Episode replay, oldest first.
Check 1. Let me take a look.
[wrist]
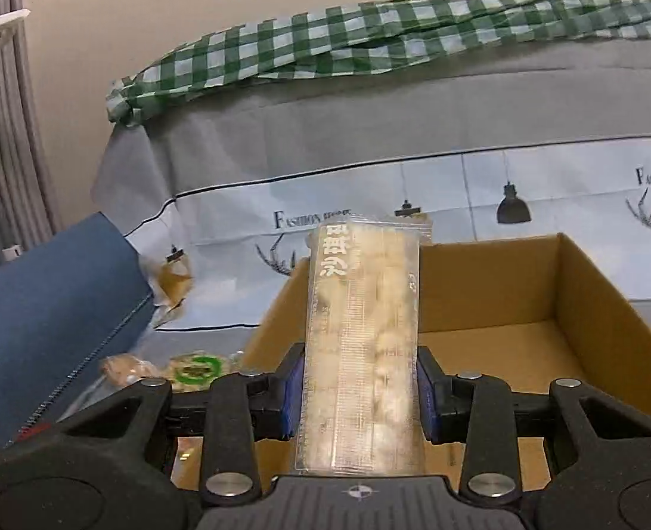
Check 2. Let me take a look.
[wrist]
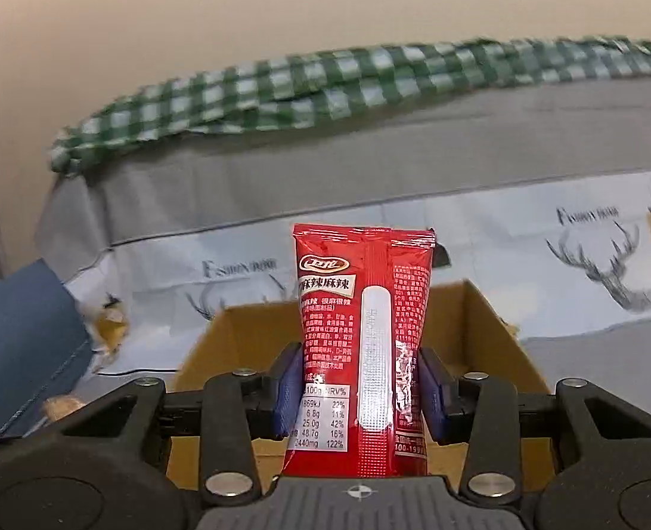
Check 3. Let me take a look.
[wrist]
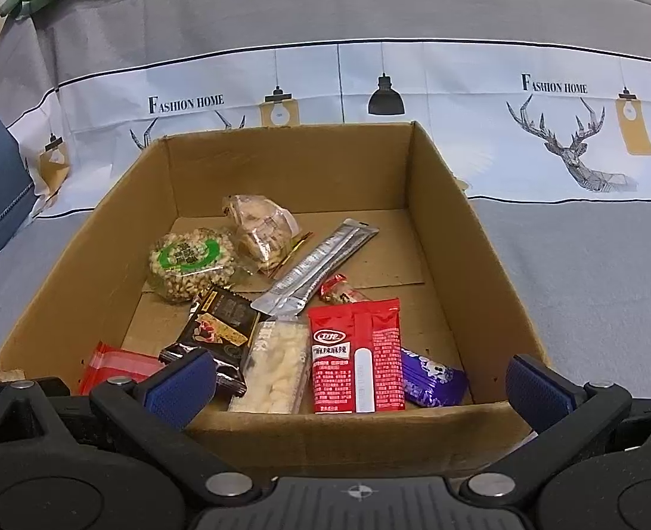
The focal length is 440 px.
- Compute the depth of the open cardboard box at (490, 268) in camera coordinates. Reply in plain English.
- 0.239 metres from the camera.
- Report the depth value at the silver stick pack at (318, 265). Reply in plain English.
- About 0.388 metres from the camera.
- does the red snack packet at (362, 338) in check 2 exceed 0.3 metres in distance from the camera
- nope
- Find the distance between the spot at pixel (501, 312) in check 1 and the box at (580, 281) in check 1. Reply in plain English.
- Roughly 0.104 metres.
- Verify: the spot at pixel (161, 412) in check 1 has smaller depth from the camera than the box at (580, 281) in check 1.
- yep
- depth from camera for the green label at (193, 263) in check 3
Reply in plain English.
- Maybe 0.376 metres.
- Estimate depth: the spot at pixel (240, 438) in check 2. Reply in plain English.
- 0.072 metres from the camera.
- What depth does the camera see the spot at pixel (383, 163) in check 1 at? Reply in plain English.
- Estimated at 0.681 metres.
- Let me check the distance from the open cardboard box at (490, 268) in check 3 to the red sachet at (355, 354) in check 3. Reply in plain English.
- 0.100 metres
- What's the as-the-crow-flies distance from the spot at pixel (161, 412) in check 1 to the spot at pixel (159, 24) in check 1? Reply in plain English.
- ~0.984 metres
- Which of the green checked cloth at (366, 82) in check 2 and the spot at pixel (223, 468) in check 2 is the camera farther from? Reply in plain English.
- The green checked cloth at (366, 82) in check 2 is further away.
